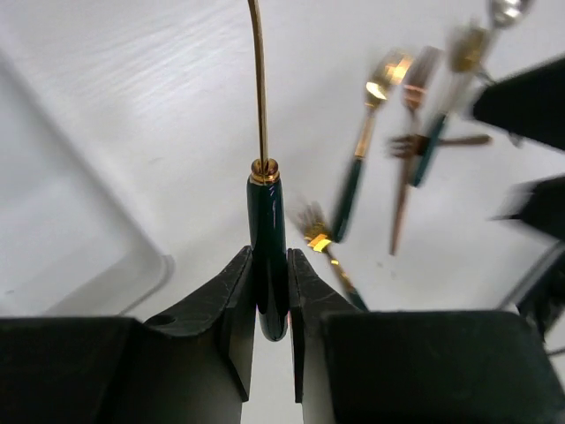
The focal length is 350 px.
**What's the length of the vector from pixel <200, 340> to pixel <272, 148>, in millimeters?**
260 millimeters

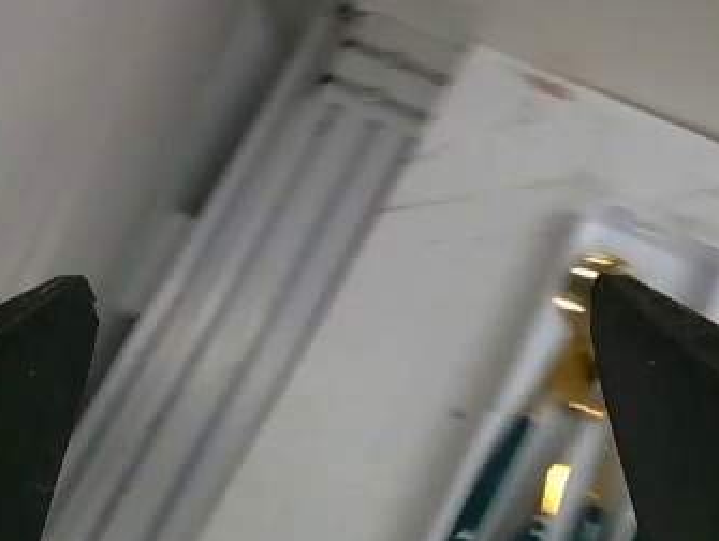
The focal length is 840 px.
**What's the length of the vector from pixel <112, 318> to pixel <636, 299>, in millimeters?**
462 millimeters

